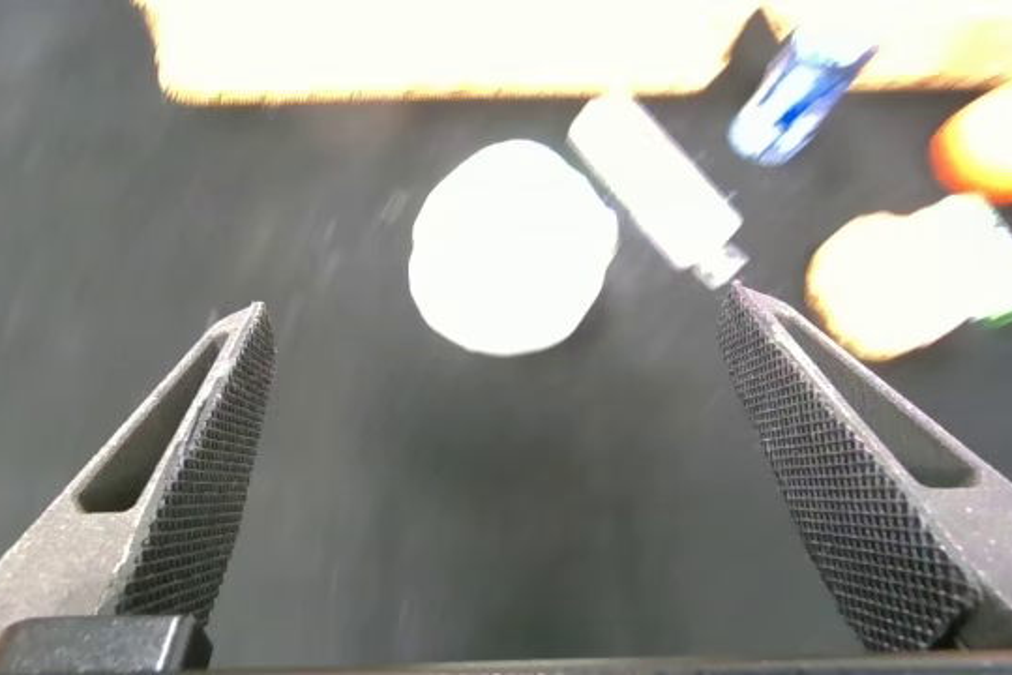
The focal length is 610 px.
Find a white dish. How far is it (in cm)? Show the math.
Position in the image: (512, 244)
Opposite edges: (450, 341), (568, 163)
Size in the image = √((568 - 450)² + (341 - 163)²) = 214 px
Actual size ≈ 11.8 cm
Distance = focal length × actual size / size in the image = 610 × 11.8 / 214 = 33.6 cm
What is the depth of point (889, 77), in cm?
47.2
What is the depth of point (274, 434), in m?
0.284
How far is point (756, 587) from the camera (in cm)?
27.5
